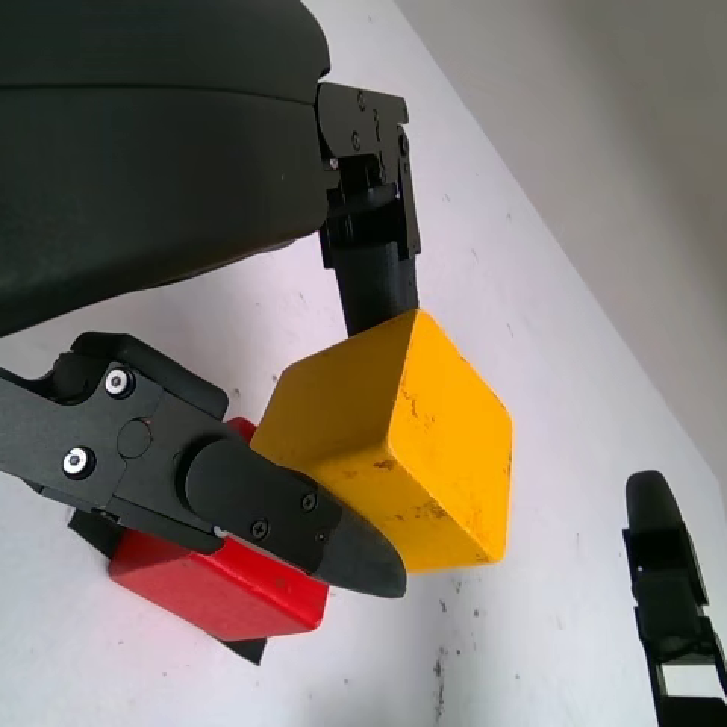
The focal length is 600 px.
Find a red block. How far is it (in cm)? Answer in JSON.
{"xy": [237, 594], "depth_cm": 15.5}
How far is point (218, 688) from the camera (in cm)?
18.9
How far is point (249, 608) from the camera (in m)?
0.160
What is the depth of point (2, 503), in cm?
16.0
